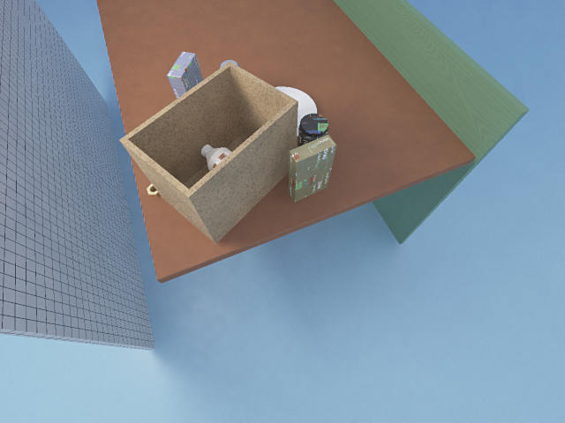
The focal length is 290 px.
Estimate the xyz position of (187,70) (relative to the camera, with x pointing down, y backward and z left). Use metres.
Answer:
(-0.349, -0.729, 0.235)

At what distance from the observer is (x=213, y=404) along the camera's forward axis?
1.085m

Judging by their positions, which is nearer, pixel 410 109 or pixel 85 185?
pixel 410 109

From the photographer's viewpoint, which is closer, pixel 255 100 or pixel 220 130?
pixel 255 100

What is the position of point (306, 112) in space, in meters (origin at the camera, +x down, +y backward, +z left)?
(-0.297, -0.880, -0.073)

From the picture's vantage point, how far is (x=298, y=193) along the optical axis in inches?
28.26

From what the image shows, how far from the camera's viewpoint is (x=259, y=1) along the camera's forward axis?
1181 millimetres

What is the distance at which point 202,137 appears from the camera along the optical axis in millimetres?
730

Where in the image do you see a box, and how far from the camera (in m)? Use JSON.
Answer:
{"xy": [310, 167], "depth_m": 0.644}

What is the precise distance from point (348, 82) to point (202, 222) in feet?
2.230

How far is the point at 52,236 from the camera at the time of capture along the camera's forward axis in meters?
0.792

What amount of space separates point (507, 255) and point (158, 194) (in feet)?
4.853

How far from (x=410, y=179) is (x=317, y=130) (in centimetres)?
28.8

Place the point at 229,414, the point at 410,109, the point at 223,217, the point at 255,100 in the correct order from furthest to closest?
the point at 229,414
the point at 410,109
the point at 255,100
the point at 223,217

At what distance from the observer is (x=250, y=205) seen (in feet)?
2.374

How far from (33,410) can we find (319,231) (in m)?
1.307

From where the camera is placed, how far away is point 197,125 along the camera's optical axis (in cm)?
69.1

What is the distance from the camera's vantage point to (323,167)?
2.208ft
